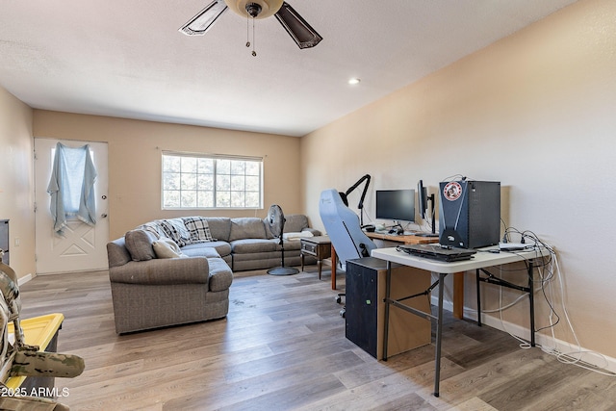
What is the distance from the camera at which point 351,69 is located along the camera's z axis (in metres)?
3.03

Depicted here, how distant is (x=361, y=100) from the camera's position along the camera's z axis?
3.96 meters

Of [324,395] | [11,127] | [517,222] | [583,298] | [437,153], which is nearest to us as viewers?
[324,395]

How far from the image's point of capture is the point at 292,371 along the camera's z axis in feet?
6.23

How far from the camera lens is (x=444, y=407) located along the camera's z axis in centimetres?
155

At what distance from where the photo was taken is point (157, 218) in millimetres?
5020

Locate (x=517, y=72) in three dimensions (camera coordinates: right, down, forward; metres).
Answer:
(1.74, -1.10, 2.39)

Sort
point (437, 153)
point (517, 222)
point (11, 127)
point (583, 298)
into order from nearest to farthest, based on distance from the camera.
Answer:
1. point (583, 298)
2. point (517, 222)
3. point (437, 153)
4. point (11, 127)

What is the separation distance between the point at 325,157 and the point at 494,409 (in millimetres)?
4253

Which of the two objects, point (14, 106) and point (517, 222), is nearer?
point (517, 222)

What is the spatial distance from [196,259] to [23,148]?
3.47m

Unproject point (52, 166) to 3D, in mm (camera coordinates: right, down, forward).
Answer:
(-3910, -604, 4406)

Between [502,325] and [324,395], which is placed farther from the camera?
[502,325]

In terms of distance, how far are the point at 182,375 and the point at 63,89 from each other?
374 centimetres

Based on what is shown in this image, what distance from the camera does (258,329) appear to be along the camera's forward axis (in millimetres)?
2506

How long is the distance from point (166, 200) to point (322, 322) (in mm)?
3826

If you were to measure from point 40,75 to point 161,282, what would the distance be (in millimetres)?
2735

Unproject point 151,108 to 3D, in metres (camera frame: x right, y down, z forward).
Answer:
(-2.32, -1.44, 4.27)

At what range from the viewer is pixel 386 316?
201 cm

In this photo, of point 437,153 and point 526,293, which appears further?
point 437,153

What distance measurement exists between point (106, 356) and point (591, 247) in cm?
350

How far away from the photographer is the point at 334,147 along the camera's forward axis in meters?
4.97

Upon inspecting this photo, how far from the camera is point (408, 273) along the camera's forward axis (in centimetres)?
216
